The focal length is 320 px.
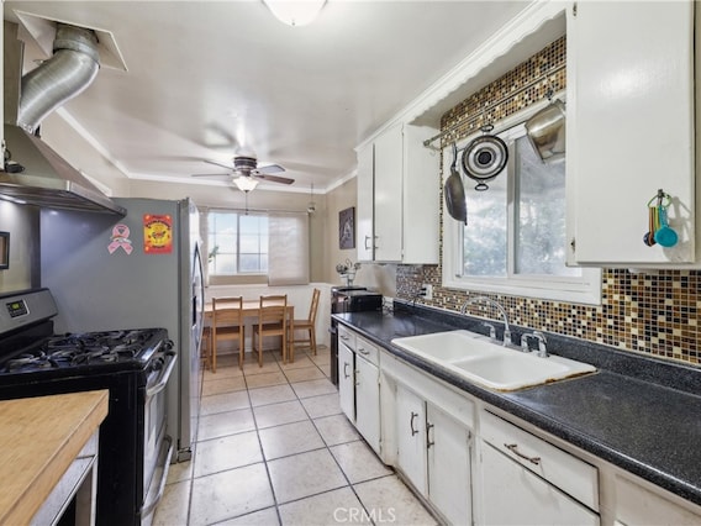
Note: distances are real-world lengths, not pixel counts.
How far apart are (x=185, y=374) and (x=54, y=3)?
204 cm

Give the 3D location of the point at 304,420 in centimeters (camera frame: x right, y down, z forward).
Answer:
(-39, 132, 267)

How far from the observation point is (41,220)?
6.24 feet

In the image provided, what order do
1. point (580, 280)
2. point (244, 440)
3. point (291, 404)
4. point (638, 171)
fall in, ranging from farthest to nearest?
point (291, 404), point (244, 440), point (580, 280), point (638, 171)

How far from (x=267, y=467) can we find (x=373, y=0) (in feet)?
8.63

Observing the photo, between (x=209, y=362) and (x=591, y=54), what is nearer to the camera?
(x=591, y=54)

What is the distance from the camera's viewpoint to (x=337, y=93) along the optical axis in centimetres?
217

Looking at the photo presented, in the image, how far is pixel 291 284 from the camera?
485 centimetres

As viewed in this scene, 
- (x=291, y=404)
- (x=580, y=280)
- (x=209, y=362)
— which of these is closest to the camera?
(x=580, y=280)

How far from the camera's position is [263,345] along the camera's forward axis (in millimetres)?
4675

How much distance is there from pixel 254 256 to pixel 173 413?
2.96 m

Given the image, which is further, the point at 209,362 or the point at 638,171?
the point at 209,362

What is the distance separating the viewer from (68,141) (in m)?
2.44

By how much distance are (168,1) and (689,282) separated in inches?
91.0

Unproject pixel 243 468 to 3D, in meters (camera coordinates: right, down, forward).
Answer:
(-0.69, 1.33, 2.06)

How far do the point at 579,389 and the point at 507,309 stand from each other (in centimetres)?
70

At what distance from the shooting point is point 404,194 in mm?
2370

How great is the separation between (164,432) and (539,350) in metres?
2.28

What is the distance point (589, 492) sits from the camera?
89 centimetres

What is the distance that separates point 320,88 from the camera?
2099 millimetres

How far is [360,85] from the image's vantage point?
207 cm

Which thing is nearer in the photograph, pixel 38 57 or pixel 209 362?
pixel 38 57

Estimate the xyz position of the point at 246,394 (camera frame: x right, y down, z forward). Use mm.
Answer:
(-1052, 1322, 3190)
